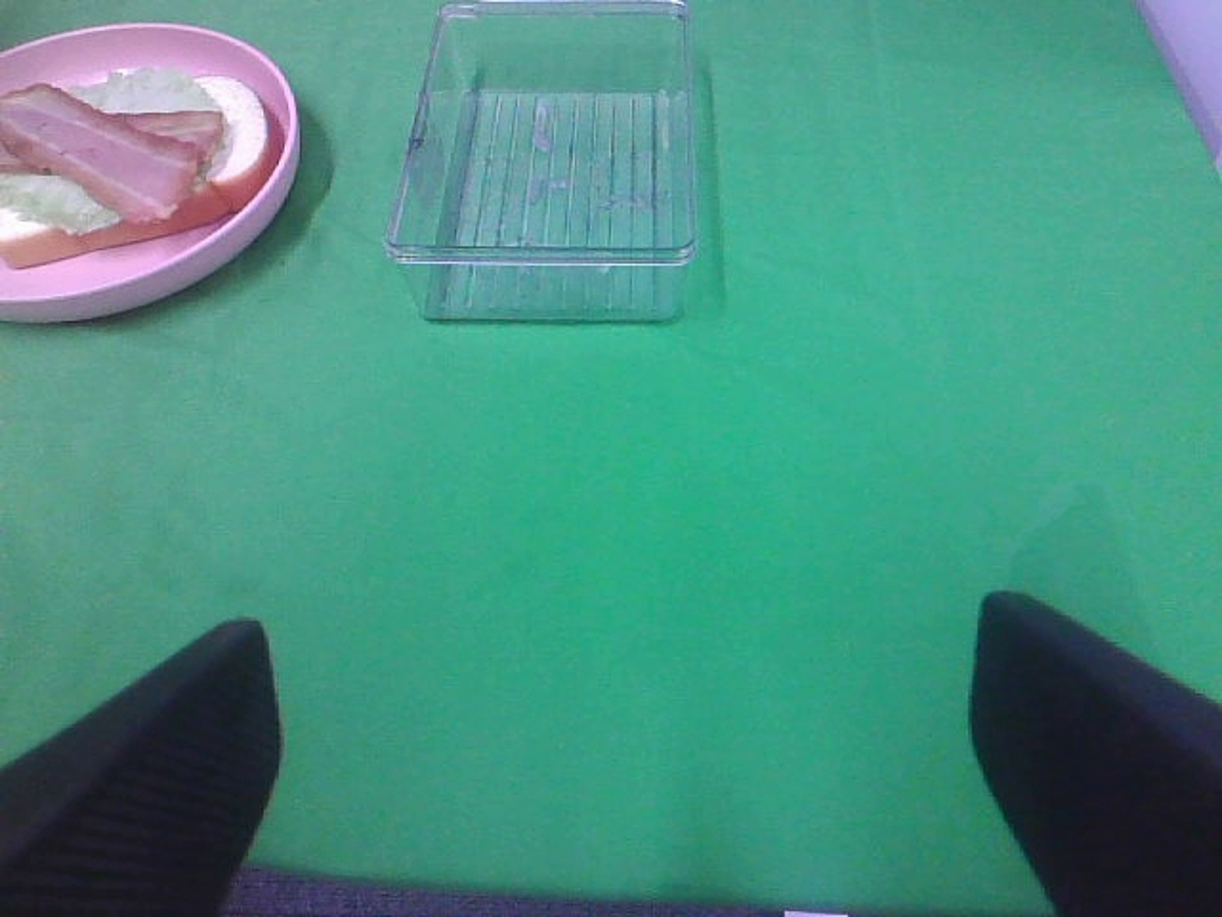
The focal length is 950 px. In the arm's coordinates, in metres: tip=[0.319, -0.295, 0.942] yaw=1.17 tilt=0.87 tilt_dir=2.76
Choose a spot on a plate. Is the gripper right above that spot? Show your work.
Plate: pixel (107, 281)
Going straight down, the gripper lands at: (607, 844)
Gap right in the image ≈ -0.220 m
Gap up in the image ≈ 0.230 m
Image right, in the arm's axes = (cos(yaw), sin(yaw)) = (cos(1.17), sin(1.17)) = (0.390, 0.921)
Image up, in the arm's axes = (-sin(yaw), cos(yaw)) = (-0.921, 0.390)
Move = gap right * image right + gap up * image up = -0.220 * (0.390, 0.921) + 0.230 * (-0.921, 0.390) = (-0.298, -0.113) m
New position = tip + move = (0.319, -0.295) + (-0.298, -0.113) = (0.021, -0.408) m
Distance to move = sqrt((-0.298)^2 + (-0.113)^2) = 0.319 m
Lined up (within 0.02 m)? 0.319 >= 0.02, so no
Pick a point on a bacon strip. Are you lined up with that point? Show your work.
Bacon strip: pixel (138, 172)
Going straight down, the gripper lands at: (607, 844)
Gap right in the image ≈ -0.225 m
Gap up in the image ≈ 0.298 m
Image right, in the arm's axes = (cos(yaw), sin(yaw)) = (cos(1.17), sin(1.17)) = (0.390, 0.921)
Image up, in the arm's axes = (-sin(yaw), cos(yaw)) = (-0.921, 0.390)
Move = gap right * image right + gap up * image up = -0.225 * (0.390, 0.921) + 0.298 * (-0.921, 0.390) = (-0.362, -0.091) m
New position = tip + move = (0.319, -0.295) + (-0.362, -0.091) = (-0.043, -0.386) m
Distance to move = sqrt((-0.362)^2 + (-0.091)^2) = 0.373 m
Lined up (within 0.02 m)? 0.373 >= 0.02, so no
